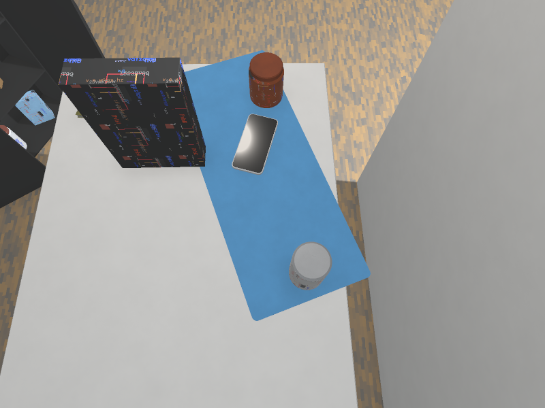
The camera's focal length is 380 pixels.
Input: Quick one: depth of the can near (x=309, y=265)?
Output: about 68 cm
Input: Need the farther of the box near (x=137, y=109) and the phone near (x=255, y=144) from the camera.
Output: the phone
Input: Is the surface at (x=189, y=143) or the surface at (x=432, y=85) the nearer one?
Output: the surface at (x=189, y=143)
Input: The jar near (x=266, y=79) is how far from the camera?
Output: about 84 cm
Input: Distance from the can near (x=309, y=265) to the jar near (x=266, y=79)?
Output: about 43 cm
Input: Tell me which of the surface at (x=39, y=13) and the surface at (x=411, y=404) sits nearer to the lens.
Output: the surface at (x=411, y=404)
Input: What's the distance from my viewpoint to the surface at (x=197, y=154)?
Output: about 82 cm
